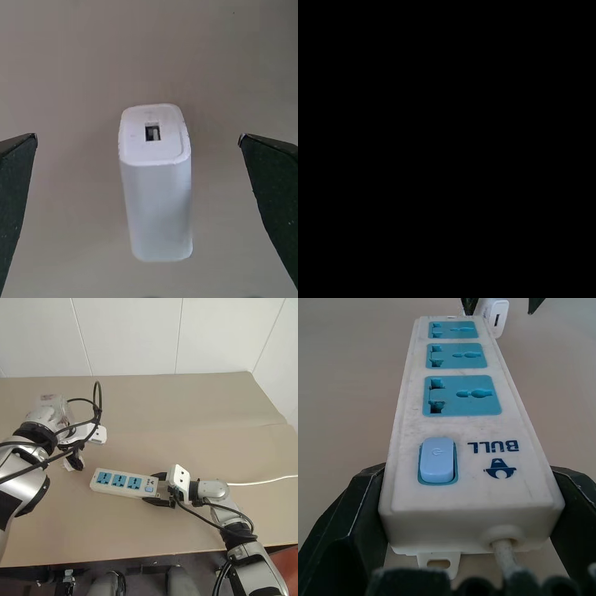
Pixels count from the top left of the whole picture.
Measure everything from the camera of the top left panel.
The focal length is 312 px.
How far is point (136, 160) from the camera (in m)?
0.099
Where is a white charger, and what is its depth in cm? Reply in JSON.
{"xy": [154, 179], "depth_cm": 9.9}
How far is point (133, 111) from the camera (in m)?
0.122
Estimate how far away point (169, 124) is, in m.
0.110
